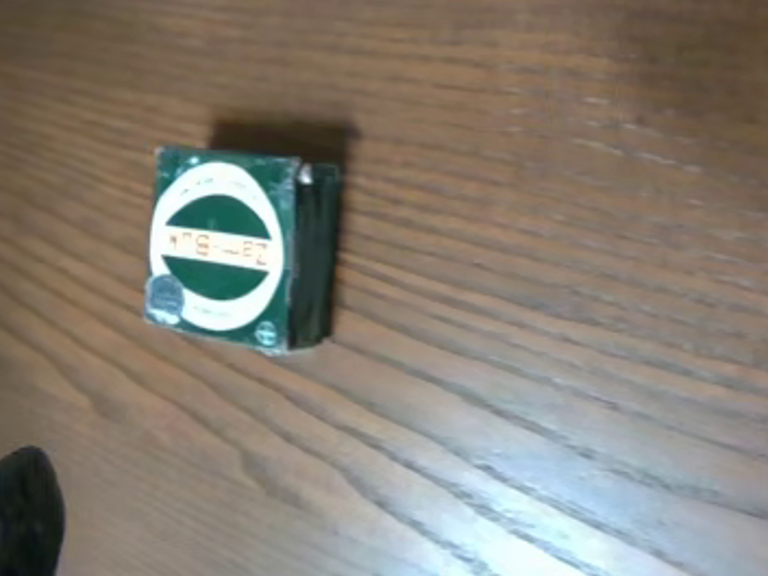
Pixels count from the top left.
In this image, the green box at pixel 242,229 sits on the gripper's left.
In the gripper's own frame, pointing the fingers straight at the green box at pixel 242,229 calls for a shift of 5.1 centimetres to the left and 2.2 centimetres down.
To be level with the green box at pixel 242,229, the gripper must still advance 13.4 centimetres.
